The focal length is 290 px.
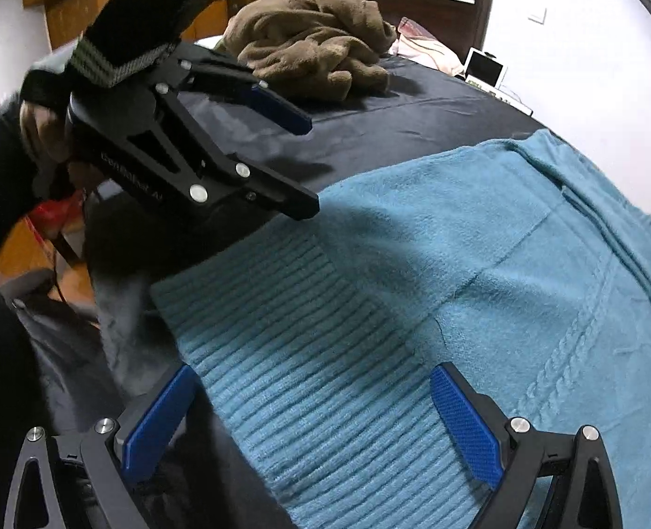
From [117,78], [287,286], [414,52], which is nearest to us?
[117,78]

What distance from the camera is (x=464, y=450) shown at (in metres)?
0.07

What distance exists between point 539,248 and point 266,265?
190 millimetres

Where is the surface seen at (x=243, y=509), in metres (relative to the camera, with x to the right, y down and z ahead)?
(-0.030, 0.093, 0.077)

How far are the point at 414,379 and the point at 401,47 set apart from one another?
1.65 meters

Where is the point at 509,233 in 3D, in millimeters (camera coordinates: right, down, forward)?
(131, -24, 173)

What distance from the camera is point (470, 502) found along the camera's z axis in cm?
7.4

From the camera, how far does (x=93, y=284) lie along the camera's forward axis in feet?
0.46

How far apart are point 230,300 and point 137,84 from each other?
0.375ft

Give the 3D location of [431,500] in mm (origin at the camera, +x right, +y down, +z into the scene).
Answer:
(42, 89, 76)

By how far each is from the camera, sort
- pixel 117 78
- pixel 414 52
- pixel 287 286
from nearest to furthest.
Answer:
pixel 117 78, pixel 287 286, pixel 414 52

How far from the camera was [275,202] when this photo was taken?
5.24 inches

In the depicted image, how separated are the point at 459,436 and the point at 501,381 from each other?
4.8 centimetres

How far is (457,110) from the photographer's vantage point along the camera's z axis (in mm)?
348

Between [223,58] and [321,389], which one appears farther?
[223,58]

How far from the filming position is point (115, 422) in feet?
0.19

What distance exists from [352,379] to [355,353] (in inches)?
0.45

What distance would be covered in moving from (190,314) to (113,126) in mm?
91

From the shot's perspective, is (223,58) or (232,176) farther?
(223,58)

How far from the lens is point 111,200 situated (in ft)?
0.62

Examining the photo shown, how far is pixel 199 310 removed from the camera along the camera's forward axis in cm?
12.6

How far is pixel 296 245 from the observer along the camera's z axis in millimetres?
154

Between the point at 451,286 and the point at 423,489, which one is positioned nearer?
the point at 423,489
